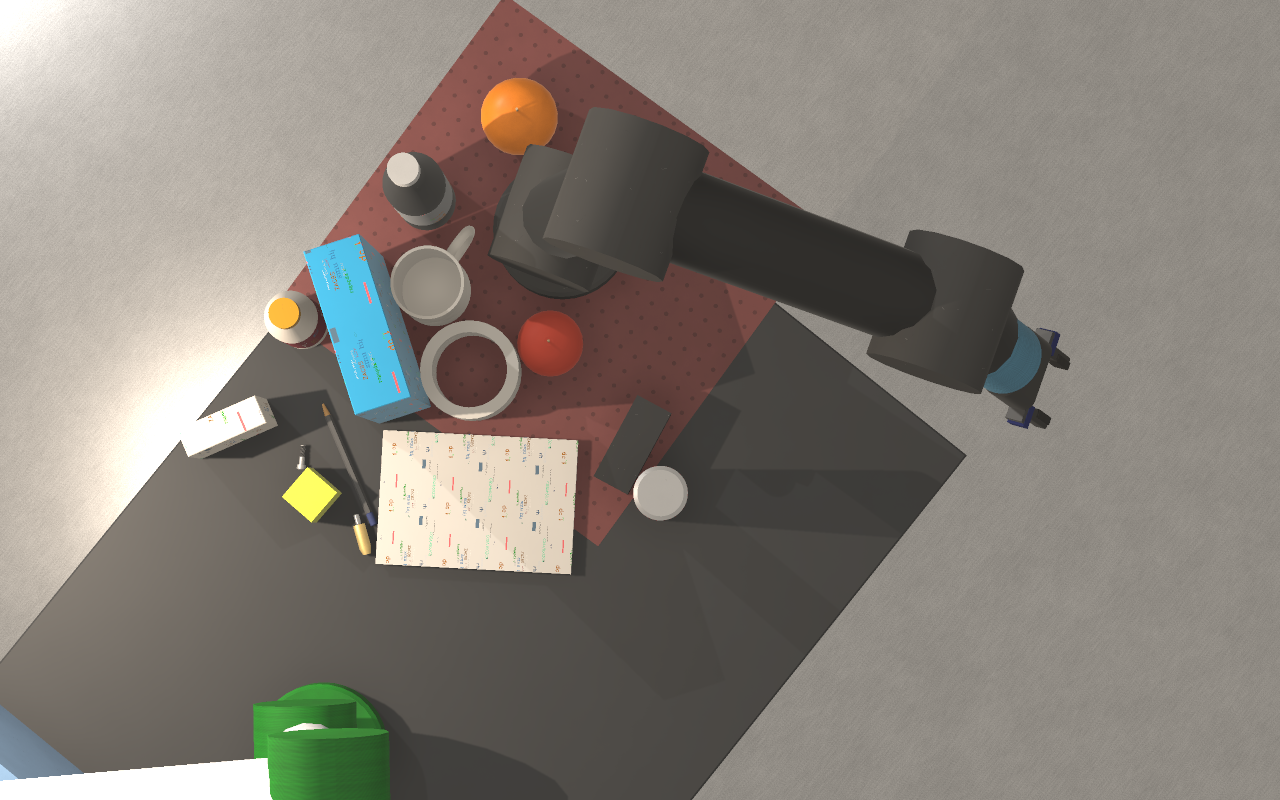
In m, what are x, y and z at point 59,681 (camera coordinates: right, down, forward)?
(-0.594, 0.288, 2.452)

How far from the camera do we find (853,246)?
80.18 inches

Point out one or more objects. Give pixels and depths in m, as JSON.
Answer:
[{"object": "bottle", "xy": [295, 320], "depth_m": 2.335}]

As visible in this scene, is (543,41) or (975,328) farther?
(543,41)

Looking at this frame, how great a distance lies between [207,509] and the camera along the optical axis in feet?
8.070

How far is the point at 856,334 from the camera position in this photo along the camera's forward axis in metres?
3.387

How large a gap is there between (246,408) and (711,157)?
21.23 inches

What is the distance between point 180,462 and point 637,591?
487mm

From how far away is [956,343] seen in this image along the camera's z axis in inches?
80.94

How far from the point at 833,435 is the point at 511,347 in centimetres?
34.2

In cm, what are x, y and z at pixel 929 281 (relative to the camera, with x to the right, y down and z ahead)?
(24.9, -10.2, 206.0)

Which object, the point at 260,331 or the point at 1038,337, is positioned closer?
the point at 1038,337

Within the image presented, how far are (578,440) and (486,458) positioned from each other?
0.096 metres

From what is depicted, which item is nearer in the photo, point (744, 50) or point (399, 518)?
point (399, 518)

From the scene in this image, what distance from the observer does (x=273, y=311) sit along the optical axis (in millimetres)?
2335

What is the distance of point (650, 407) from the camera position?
2417 millimetres

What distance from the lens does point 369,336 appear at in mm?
2267

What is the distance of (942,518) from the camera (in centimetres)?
337.3
